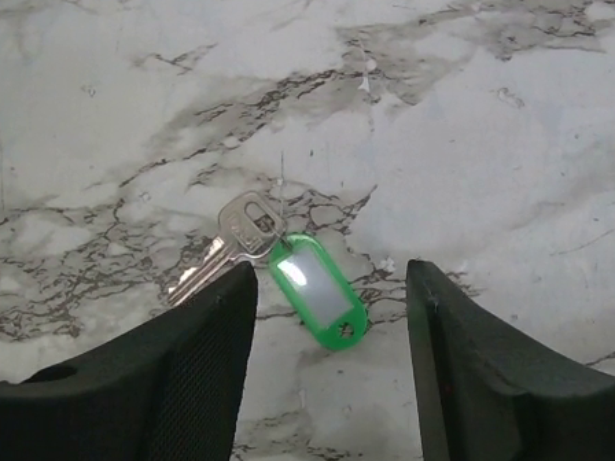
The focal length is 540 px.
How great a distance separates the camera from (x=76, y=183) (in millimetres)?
219

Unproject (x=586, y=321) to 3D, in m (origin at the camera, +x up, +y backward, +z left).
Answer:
(-0.036, -0.203, -0.110)

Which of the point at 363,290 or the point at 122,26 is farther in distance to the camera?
the point at 122,26

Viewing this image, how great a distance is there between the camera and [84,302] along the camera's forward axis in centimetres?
21.2

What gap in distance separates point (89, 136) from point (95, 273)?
55mm

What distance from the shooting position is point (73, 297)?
0.212m

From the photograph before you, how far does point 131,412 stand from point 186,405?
21mm

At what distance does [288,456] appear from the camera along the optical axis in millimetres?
200

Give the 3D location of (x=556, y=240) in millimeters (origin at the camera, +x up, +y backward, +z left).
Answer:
(-4, -208, -100)

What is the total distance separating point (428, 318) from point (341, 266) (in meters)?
0.104

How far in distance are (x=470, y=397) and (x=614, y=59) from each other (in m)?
0.208

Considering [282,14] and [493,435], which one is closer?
[493,435]

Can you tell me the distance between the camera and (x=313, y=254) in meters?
0.210

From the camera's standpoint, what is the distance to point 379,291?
0.208 meters

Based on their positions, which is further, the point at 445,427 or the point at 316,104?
the point at 316,104

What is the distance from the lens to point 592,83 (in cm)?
21.8

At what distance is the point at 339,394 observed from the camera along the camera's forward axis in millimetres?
203

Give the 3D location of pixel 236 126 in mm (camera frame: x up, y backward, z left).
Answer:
(42, -220, 28)

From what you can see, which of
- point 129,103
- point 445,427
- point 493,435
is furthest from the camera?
point 129,103

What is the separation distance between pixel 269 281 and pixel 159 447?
0.438 feet

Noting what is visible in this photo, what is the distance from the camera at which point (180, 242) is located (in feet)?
0.701

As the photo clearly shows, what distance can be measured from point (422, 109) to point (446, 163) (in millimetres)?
25

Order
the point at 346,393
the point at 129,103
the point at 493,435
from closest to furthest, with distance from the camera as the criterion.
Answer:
1. the point at 493,435
2. the point at 346,393
3. the point at 129,103
